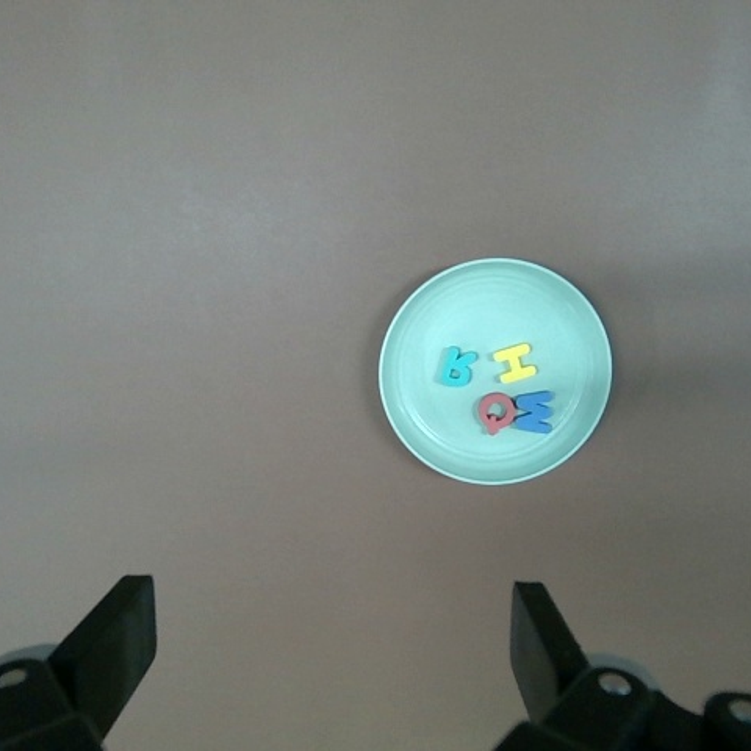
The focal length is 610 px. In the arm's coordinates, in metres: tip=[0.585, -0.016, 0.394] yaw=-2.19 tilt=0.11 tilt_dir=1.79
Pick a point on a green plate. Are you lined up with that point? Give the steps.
Green plate: at (407, 407)
Going straight down, the gripper lands at: (392, 379)
Gap right in the image ≈ 0.013 m
Gap up in the image ≈ -0.027 m
Image right, in the arm's axes = (cos(yaw), sin(yaw)) = (cos(-2.19), sin(-2.19)) = (-0.580, -0.814)
Image up, in the arm's axes = (-sin(yaw), cos(yaw)) = (0.814, -0.580)
Move = gap right · image right + gap up · image up = 0.013 · (-0.580, -0.814) + (-0.027) · (0.814, -0.580) = (-0.030, 0.005) m
Target = tip + move = (0.585, -0.016) + (-0.030, 0.005) = (0.555, -0.011) m
Distance to move = √((-0.030)² + 0.005²) = 0.030 m
Lined up (within 0.02 m)? 0.030 ≥ 0.02, so no
